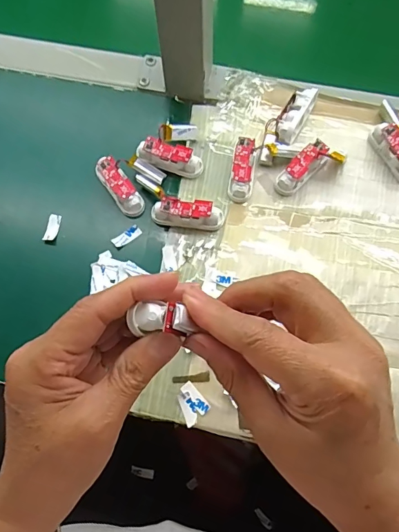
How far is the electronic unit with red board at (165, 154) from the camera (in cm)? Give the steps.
Edge pixels: (136, 147), (203, 168)
True size ≈ 6.3 cm
Apparent size = √((203 - 136)² + (168 - 147)²) = 70 px
Focal length ≈ 420 px
Depth = focal length × true size / apparent size = 420 × 6.3 / 70 = 37.8 cm
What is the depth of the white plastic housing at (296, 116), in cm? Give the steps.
Edge pixels: (311, 88), (281, 144)
True size ≈ 5.9 cm
Apparent size = √((311 - 281)² + (144 - 88)²) = 64 px
Depth = focal length × true size / apparent size = 420 × 5.9 / 64 = 38.7 cm
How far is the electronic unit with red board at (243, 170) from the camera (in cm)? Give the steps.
Edge pixels: (247, 137), (237, 203)
True size ≈ 6.0 cm
Apparent size = √((247 - 237)² + (203 - 137)²) = 67 px
Depth = focal length × true size / apparent size = 420 × 6.0 / 67 = 37.6 cm
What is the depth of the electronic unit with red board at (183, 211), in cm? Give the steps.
Edge pixels: (151, 209), (224, 217)
True size ≈ 6.4 cm
Apparent size = √((224 - 151)² + (217 - 209)²) = 73 px
Depth = focal length × true size / apparent size = 420 × 6.4 / 73 = 36.8 cm
